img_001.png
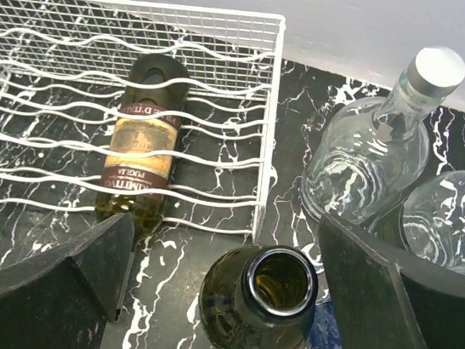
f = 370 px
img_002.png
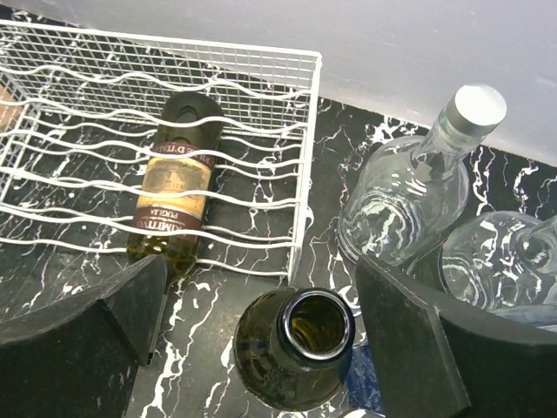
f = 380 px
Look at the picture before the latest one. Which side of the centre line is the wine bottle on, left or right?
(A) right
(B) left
(B) left
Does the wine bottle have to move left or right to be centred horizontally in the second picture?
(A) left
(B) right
(B) right
